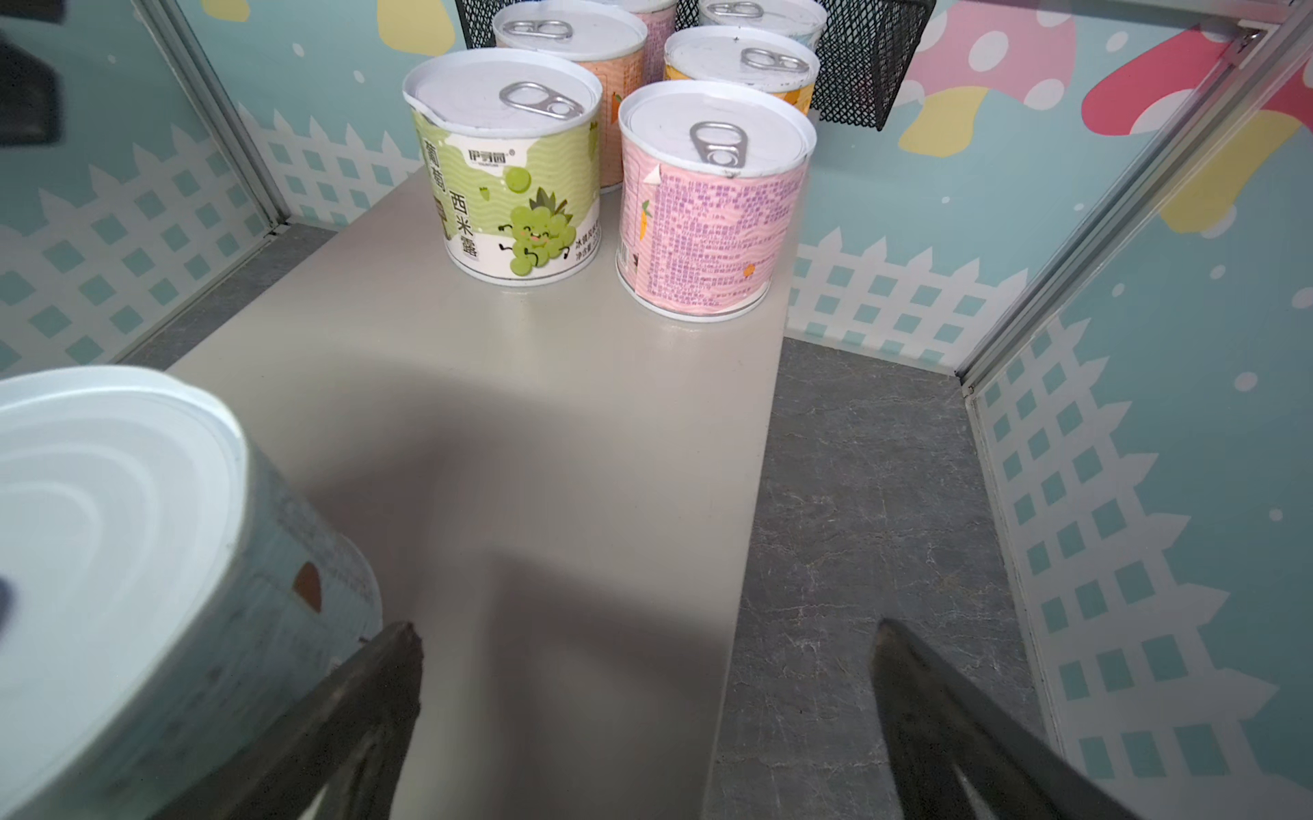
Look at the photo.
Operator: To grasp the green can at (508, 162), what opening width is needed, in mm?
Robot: 66 mm
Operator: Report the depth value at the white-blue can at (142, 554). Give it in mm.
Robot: 68 mm
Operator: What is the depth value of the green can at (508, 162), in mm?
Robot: 166 mm
